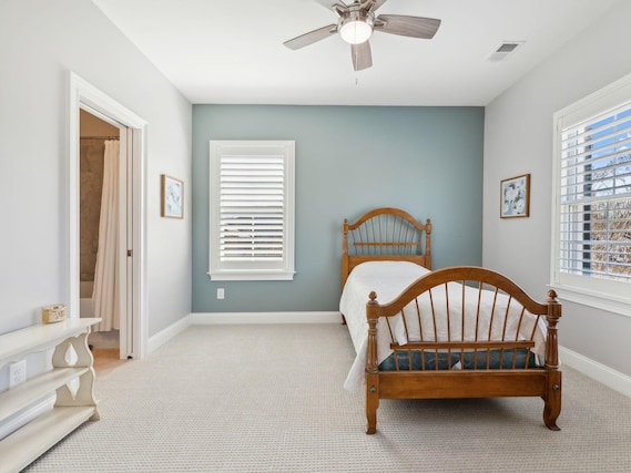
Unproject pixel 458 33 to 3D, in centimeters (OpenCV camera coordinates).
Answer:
(115, -163, 272)

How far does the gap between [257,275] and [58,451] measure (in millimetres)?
2614

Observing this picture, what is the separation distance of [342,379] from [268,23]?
9.19 ft

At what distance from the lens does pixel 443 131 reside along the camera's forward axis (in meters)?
4.33

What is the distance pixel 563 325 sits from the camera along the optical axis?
9.62ft

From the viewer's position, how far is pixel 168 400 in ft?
7.87

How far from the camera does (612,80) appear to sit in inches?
94.7

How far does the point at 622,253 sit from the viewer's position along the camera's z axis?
2294 mm

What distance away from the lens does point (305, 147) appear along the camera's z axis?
14.2 feet

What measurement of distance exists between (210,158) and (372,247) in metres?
2.30

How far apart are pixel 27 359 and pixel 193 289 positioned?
2406mm

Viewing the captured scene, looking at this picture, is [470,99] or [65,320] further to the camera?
[470,99]

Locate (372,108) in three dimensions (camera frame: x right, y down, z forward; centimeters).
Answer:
(72, -162, 433)

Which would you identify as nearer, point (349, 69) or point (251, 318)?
point (349, 69)

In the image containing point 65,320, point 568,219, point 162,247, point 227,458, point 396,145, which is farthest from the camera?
point 396,145

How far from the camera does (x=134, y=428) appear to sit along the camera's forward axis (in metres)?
2.07

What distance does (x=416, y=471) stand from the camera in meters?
1.64

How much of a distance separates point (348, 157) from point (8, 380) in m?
3.64

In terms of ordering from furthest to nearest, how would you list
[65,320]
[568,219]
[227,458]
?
[568,219], [65,320], [227,458]

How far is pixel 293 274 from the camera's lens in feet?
14.2

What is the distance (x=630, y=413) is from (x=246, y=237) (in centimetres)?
377

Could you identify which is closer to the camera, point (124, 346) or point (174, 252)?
point (124, 346)

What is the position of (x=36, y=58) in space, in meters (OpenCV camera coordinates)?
(-1.57, -1.01, 2.01)
